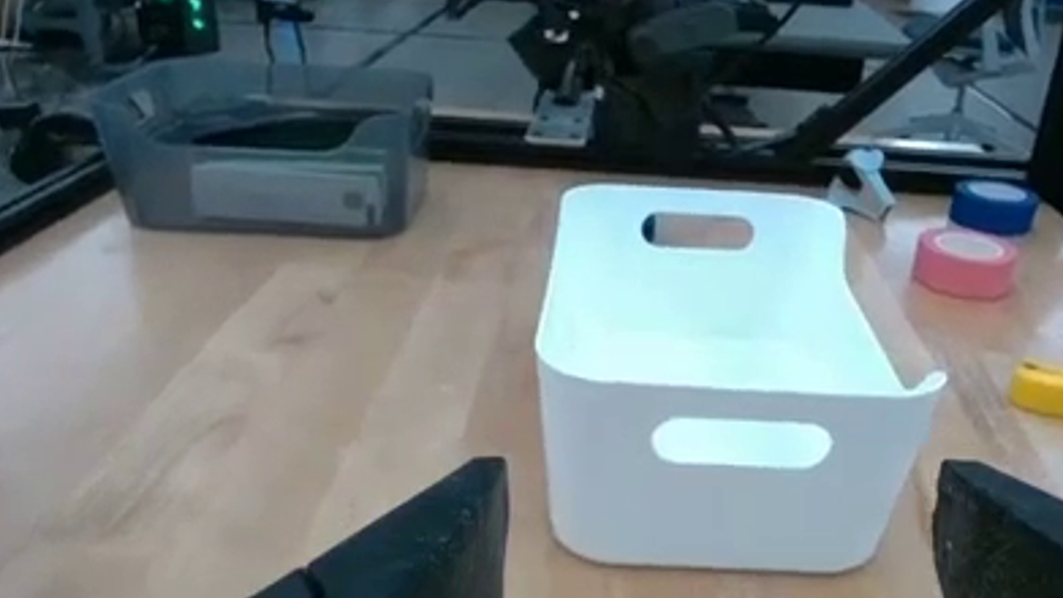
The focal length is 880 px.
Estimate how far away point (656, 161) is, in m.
0.74
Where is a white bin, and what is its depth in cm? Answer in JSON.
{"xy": [768, 477], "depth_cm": 29.7}
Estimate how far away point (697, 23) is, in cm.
52.2
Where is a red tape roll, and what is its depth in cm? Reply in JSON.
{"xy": [966, 259], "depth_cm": 55.2}
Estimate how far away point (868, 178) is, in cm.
68.7
